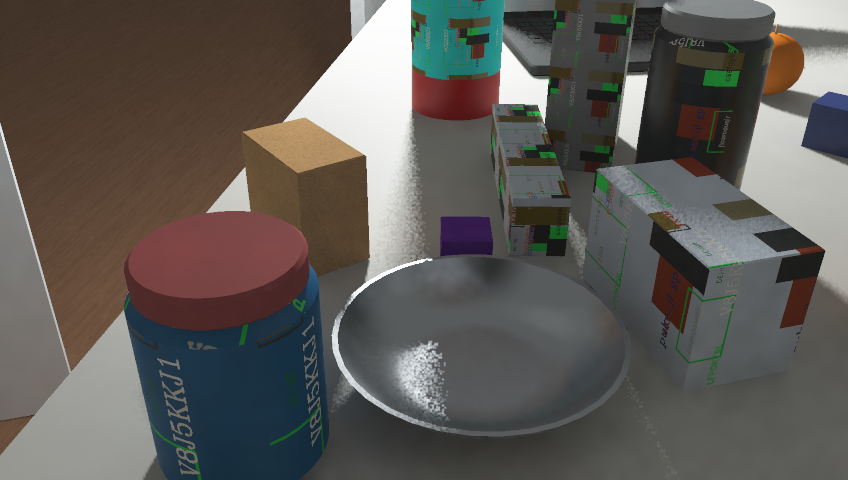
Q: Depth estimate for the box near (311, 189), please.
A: 47.4 centimetres
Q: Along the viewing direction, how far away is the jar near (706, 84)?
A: 49.7 centimetres
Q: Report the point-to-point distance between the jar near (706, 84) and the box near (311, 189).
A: 25.9 centimetres
